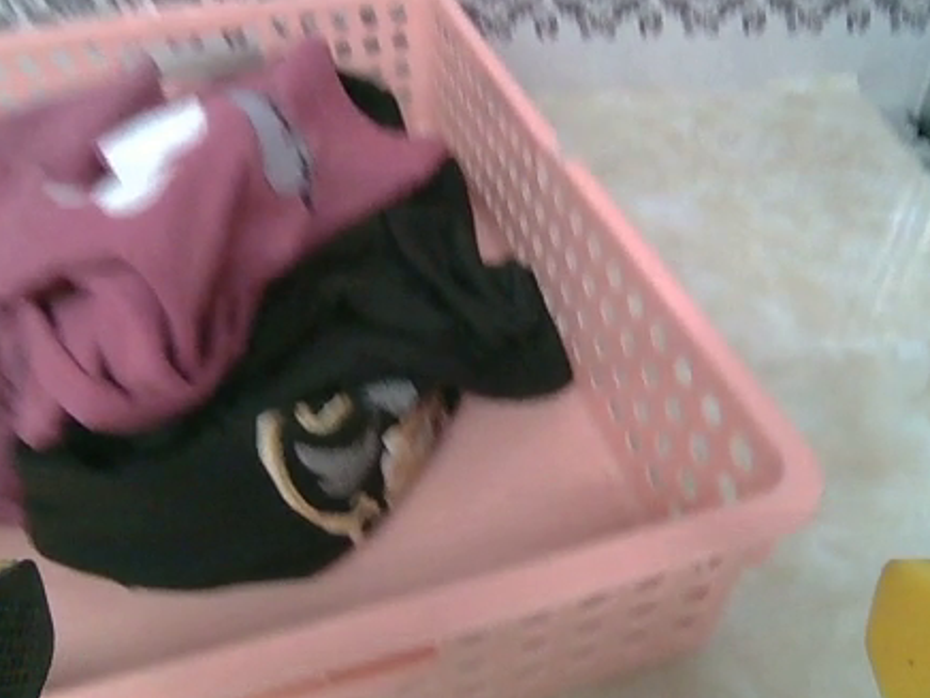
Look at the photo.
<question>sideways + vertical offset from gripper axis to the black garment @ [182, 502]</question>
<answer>7.6 centimeters left and 8.3 centimeters down</answer>
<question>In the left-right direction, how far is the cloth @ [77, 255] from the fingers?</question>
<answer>8.9 centimeters left</answer>
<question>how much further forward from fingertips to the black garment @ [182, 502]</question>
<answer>11.6 centimeters</answer>
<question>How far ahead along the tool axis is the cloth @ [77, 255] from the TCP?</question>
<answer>11.2 centimeters</answer>
